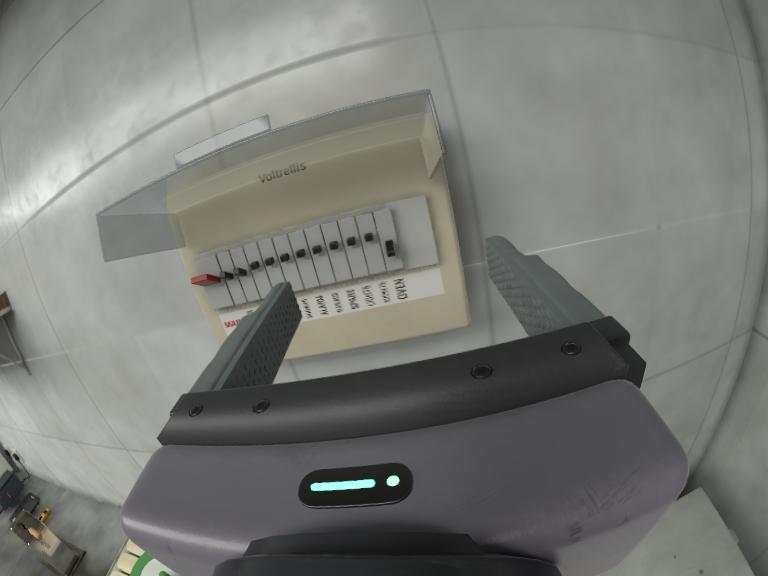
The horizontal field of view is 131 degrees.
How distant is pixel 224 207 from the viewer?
333 mm

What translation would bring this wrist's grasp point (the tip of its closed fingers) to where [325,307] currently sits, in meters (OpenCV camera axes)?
(-0.068, 0.027, 0.186)

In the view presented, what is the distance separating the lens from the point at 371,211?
32.6 cm

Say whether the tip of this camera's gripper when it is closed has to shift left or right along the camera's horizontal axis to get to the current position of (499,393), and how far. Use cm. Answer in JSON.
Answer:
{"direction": "right", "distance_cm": 1.9}

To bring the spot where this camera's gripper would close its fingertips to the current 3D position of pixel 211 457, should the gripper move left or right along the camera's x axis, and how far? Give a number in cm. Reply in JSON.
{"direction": "left", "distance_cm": 3.9}

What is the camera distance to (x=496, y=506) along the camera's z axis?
0.038 meters

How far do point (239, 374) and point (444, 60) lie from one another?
0.394 meters

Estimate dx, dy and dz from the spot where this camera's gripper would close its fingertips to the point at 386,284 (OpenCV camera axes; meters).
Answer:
(0.000, 0.001, 0.174)

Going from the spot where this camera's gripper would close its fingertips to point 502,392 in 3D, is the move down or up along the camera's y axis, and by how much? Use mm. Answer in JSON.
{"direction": "down", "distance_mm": 25}

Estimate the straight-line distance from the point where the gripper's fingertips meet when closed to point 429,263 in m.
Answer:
0.166

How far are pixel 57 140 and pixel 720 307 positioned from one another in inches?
51.22

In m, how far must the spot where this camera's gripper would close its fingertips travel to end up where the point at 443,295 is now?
0.188

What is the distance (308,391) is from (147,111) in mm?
508

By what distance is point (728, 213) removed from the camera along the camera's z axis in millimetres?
369

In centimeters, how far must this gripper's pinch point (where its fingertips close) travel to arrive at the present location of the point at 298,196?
19.0

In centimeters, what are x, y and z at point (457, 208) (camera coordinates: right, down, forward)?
(9.0, -9.8, 40.0)

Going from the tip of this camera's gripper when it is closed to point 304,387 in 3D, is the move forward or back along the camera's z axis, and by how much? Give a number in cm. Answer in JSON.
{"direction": "back", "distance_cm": 11.0}

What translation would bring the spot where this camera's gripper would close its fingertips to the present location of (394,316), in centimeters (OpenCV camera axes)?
(0.9, 3.7, 18.8)

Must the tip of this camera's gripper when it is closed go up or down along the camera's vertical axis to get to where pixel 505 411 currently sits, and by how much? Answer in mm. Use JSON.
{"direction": "down", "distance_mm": 28}

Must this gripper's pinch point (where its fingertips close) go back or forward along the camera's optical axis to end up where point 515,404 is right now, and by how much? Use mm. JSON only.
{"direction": "back", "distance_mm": 129}
